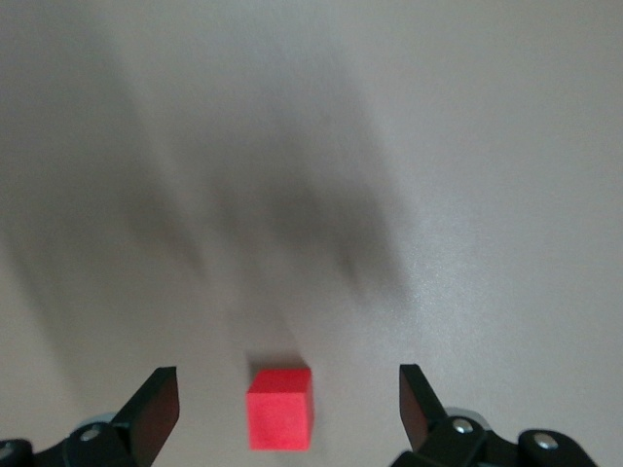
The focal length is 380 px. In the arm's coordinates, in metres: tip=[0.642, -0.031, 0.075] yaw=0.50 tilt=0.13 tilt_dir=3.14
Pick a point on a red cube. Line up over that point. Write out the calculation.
Red cube: at (279, 403)
Going straight down, the gripper lands at: (307, 327)
Offset right in the image ~ -0.011 m
Offset up in the image ~ -0.033 m
Image right, in the arm's axes = (cos(yaw), sin(yaw)) = (cos(0.50), sin(0.50)) = (0.878, 0.479)
Image up, in the arm's axes = (-sin(yaw), cos(yaw)) = (-0.479, 0.878)
Move = offset right * image right + offset up * image up = -0.011 * (0.878, 0.479) + (-0.033) * (-0.479, 0.878) = (0.006, -0.034) m
New position = tip + move = (0.642, -0.031) + (0.006, -0.034) = (0.648, -0.065) m
Distance to move = sqrt(0.006**2 + (-0.034)**2) = 0.035 m
Lined up before the move (within 0.02 m)? 0.035 >= 0.02, so no
